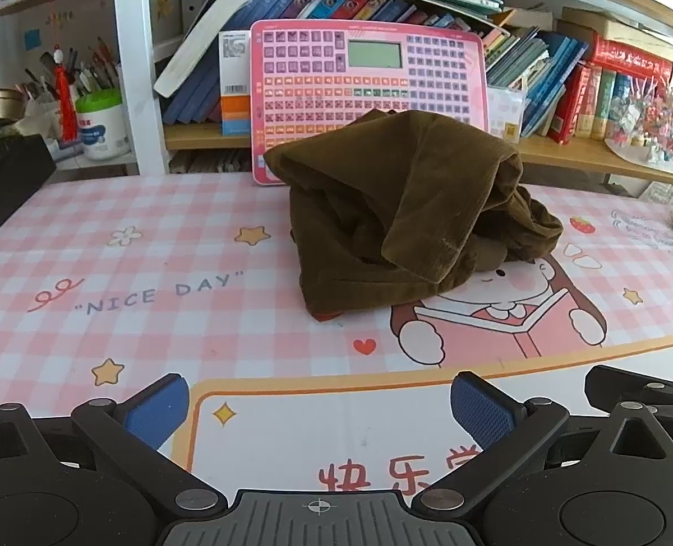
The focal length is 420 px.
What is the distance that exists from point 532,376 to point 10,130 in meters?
0.767

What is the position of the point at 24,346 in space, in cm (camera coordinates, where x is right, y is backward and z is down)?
(-25.2, -26.7, 6.0)

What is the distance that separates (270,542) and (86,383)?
10.37 inches

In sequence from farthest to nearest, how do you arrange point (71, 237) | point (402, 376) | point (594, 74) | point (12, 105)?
point (594, 74), point (12, 105), point (71, 237), point (402, 376)

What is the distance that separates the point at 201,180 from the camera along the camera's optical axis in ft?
1.648

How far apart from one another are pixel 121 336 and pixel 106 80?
20.66 inches

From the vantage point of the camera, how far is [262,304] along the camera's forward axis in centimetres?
32.6

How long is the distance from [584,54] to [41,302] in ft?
2.669

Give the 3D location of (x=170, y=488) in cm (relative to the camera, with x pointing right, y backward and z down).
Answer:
(-2.8, -6.0, 3.7)

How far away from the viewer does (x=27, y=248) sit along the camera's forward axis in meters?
0.374

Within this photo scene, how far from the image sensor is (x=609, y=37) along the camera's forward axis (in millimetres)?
477

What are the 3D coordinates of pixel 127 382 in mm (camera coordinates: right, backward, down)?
(-143, -255, 75)

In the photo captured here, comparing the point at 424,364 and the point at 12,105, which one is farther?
the point at 12,105

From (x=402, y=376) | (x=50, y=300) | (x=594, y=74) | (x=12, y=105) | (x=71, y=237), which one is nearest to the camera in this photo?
(x=402, y=376)

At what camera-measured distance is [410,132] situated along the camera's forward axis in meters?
0.240

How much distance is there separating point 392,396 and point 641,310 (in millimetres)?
281

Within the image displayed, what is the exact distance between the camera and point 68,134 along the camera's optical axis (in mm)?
491

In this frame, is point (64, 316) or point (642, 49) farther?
point (642, 49)

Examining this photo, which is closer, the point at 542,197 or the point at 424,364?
the point at 424,364

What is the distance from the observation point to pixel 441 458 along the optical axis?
0.740 ft

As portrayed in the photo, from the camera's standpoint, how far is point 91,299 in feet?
1.041

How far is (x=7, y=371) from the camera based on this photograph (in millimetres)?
245

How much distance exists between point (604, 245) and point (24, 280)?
0.639m
